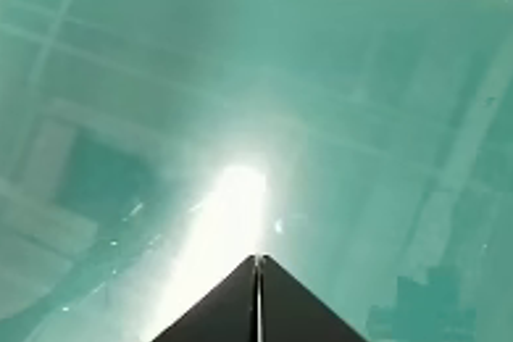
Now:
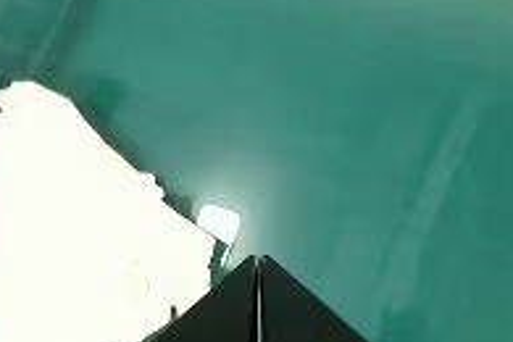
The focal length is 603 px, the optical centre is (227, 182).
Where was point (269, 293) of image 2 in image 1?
on the gripper
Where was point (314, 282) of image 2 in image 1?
[341, 241]
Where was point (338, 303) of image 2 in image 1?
[370, 266]
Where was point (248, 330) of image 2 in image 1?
on the gripper
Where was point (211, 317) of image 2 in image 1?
on the gripper
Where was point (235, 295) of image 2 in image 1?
on the gripper
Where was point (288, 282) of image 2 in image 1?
on the gripper
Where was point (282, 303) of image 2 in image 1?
on the gripper
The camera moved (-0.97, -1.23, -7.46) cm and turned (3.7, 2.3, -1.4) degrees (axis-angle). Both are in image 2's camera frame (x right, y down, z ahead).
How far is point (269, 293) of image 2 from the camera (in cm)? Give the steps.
Match in image 1: it moves with the camera, so can't triangulate
Estimated depth ≈ 14.5 cm
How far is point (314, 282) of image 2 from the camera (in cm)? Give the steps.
Match in image 1: (341, 241)
Lens distortion: small
With the camera's turn undone = (341, 241) rotated by (-3.7, -2.3, 1.4) degrees = (315, 283)
Disparity in x = 315 − 314 = 1 px, too small to triangulate
Estimated depth ≈ 45.8 cm
